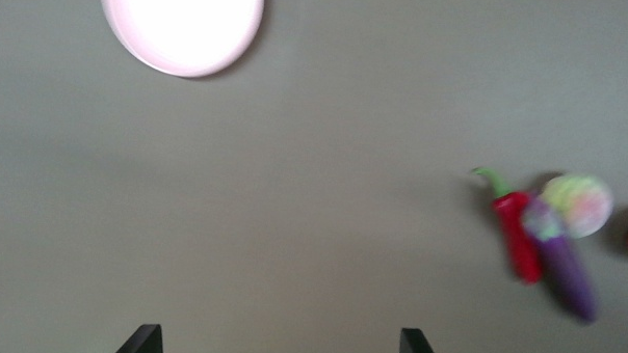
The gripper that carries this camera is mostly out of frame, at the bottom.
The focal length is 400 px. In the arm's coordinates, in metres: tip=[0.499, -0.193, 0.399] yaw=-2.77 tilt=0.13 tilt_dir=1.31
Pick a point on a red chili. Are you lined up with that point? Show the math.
Red chili: pixel (509, 201)
Spot straight below the gripper: (321, 187)
Gap right in the picture ~ 0.240 m
Gap up in the picture ~ -0.016 m
Picture right, in the arm's axes = (cos(yaw), sin(yaw)) = (cos(-2.77), sin(-2.77)) = (-0.932, -0.363)
Picture up, in the arm's axes = (-sin(yaw), cos(yaw)) = (0.363, -0.932)
Move = gap right * picture right + gap up * picture up = 0.240 * (-0.932, -0.363) + (-0.016) * (0.363, -0.932) = (-0.229, -0.072) m
Goal = tip + move = (0.499, -0.193) + (-0.229, -0.072) = (0.270, -0.265) m
Distance to move = sqrt((-0.229)**2 + (-0.072)**2) = 0.240 m
Lined up (within 0.02 m)? 0.240 >= 0.02, so no
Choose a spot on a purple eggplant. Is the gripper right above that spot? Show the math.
Purple eggplant: pixel (543, 224)
Spot straight below the gripper: (321, 187)
Gap right in the picture ~ 0.264 m
Gap up in the picture ~ -0.035 m
Picture right, in the arm's axes = (cos(yaw), sin(yaw)) = (cos(-2.77), sin(-2.77)) = (-0.932, -0.363)
Picture up, in the arm's axes = (-sin(yaw), cos(yaw)) = (0.363, -0.932)
Move = gap right * picture right + gap up * picture up = 0.264 * (-0.932, -0.363) + (-0.035) * (0.363, -0.932) = (-0.259, -0.063) m
Goal = tip + move = (0.499, -0.193) + (-0.259, -0.063) = (0.240, -0.256) m
Distance to move = sqrt((-0.259)**2 + (-0.063)**2) = 0.267 m
Lined up (within 0.02 m)? 0.267 >= 0.02, so no
